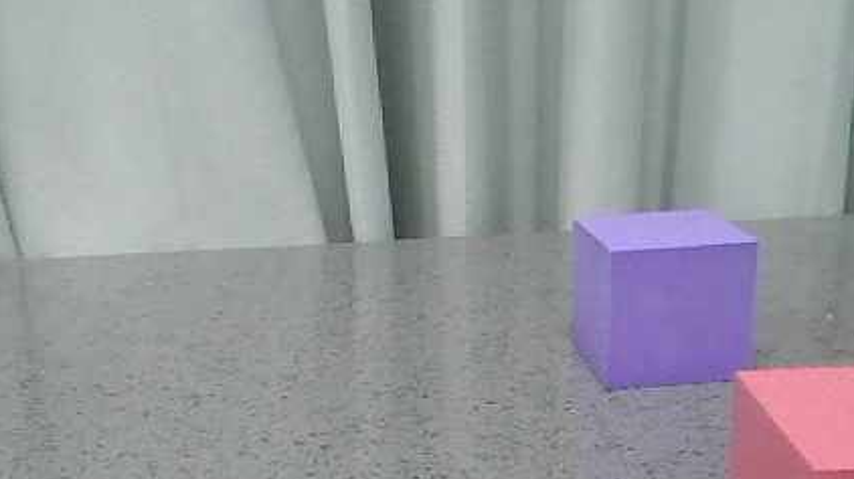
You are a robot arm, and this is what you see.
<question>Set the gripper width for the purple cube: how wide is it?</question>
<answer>3.0 inches</answer>
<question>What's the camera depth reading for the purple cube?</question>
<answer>15.6 inches</answer>
